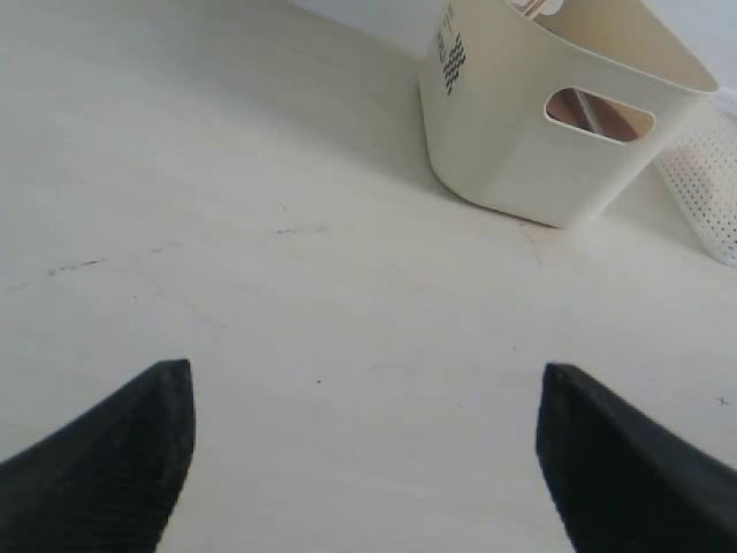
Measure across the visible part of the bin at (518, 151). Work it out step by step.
Physical size ≈ 21.3 cm
Opposite edges: (422, 114), (698, 114)
Apparent size = 698 - 422 = 276 px
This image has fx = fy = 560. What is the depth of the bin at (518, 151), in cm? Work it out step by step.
Distance = focal length · physical size / apparent size = 560 · 21.3 / 276 = 43.2 cm
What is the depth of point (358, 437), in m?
0.28
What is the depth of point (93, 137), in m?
0.36
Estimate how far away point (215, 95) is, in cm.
44.6
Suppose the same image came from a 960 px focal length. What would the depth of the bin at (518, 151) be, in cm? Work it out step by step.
Distance = focal length · physical size / apparent size = 960 · 21.3 / 276 = 74.1 cm
